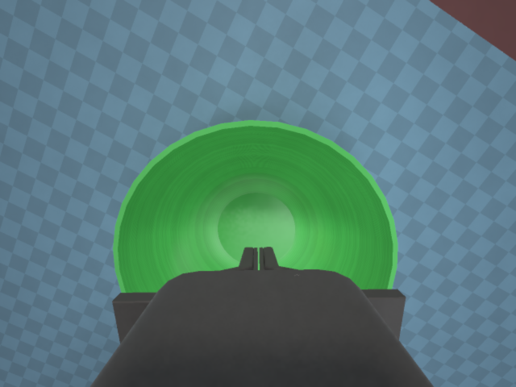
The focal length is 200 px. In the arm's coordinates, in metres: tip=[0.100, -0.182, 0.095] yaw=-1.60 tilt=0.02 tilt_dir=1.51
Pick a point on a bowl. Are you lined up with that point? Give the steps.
Bowl: pixel (254, 206)
Going straight down, the gripper lands at: (259, 225)
Offset right in the image: about -0.005 m
Offset up in the image: about 0.019 m
Image right, in the arm's axes = (cos(yaw), sin(yaw)) = (cos(-1.60), sin(-1.60)) = (-0.029, -1.000)
Image up, in the arm's axes = (-sin(yaw), cos(yaw)) = (1.000, -0.029)
Move = offset right * image right + offset up * image up = -0.005 * (-0.029, -1.000) + 0.019 * (1.000, -0.029) = (0.019, 0.004) m
Target = tip + move = (0.100, -0.182) + (0.019, 0.004) = (0.119, -0.178) m
Distance to move = sqrt(0.019^2 + 0.004^2) = 0.019 m
Lined up (within 0.02 m)? 0.019 < 0.02, so yes
